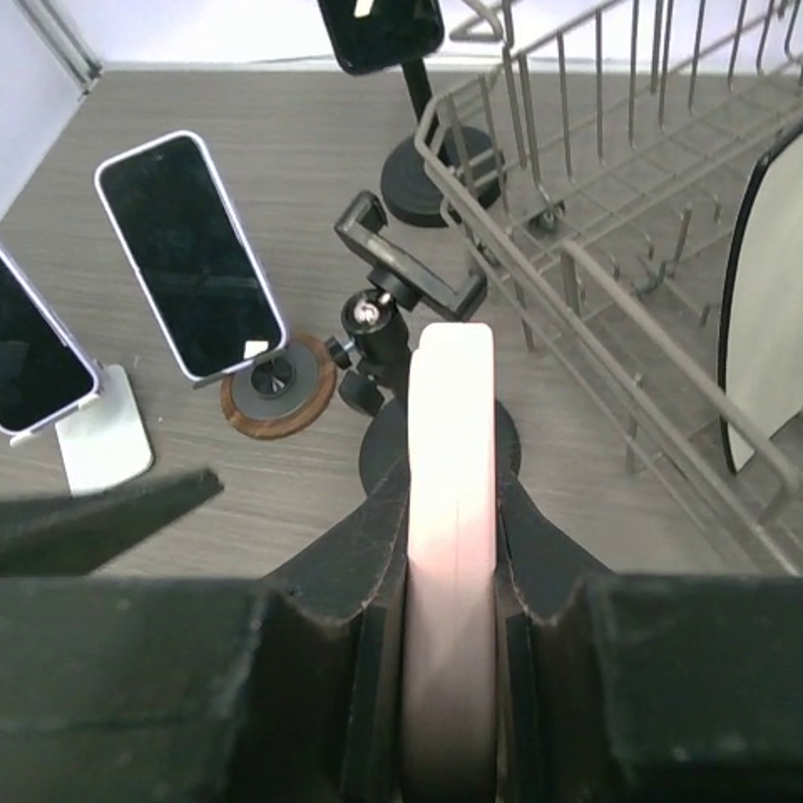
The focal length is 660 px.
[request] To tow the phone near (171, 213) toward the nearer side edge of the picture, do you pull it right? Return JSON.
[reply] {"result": "no"}
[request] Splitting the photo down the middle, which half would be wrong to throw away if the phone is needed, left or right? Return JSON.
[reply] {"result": "left"}
